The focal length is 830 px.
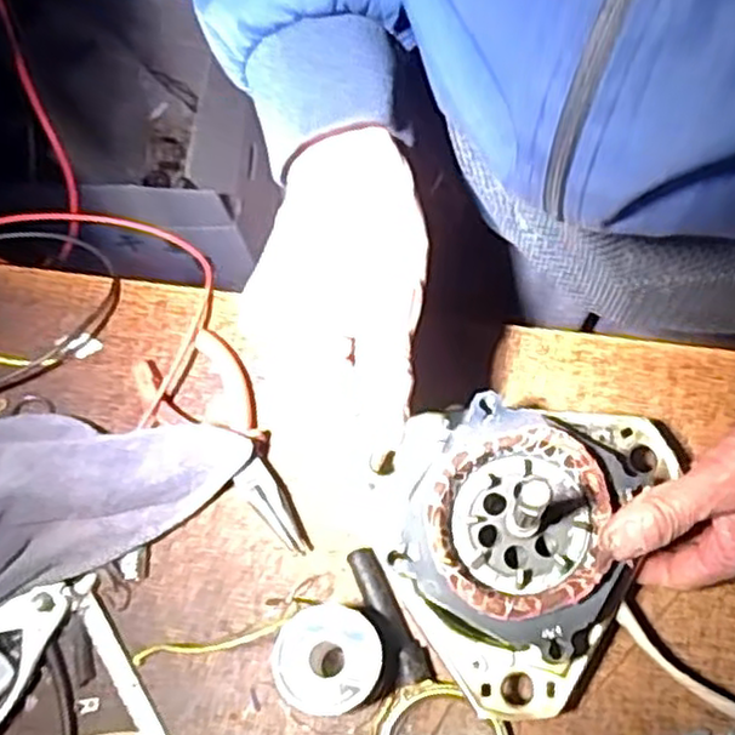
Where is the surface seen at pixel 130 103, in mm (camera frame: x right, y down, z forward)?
(-348, -387, 1375)

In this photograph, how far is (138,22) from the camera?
1.39 meters

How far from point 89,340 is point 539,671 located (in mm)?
328

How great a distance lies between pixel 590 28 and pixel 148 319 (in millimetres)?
352

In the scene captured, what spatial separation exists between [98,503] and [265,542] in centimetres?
9.0

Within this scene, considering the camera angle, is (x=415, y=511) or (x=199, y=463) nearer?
(x=415, y=511)

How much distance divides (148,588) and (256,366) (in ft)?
0.47

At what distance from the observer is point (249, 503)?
0.47 m

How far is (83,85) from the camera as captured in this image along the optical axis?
1305mm

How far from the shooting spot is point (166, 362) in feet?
1.72

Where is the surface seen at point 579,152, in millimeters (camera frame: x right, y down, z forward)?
(66, -65, 260)

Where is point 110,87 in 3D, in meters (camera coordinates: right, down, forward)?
(-0.367, -0.400, 1.348)

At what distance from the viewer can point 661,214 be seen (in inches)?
10.91

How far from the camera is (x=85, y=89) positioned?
1.30 m

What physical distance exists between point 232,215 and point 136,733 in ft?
2.89

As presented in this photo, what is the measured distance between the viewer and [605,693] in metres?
0.42

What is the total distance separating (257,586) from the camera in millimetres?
460

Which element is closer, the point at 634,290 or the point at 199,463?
the point at 634,290

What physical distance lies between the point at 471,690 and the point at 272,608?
0.12 metres

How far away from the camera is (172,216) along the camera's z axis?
1158mm
